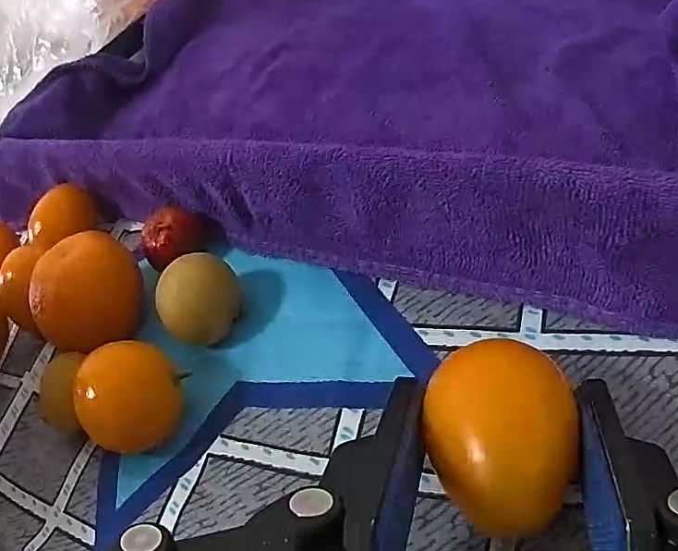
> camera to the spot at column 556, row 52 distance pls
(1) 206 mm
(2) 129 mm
1
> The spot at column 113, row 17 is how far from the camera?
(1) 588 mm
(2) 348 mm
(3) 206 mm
2
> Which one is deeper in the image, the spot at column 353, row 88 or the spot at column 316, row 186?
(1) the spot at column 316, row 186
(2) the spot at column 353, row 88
2
